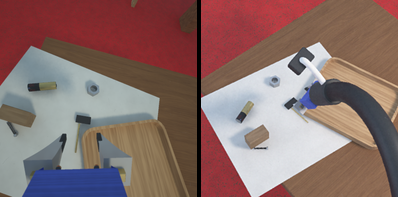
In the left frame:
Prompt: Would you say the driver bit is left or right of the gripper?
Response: left

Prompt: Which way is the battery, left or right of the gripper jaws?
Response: left

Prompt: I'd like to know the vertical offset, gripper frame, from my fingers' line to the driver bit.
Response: down: 0.059 m

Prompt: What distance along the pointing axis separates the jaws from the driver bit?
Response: 0.086 m

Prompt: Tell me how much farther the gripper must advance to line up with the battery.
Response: 0.127 m

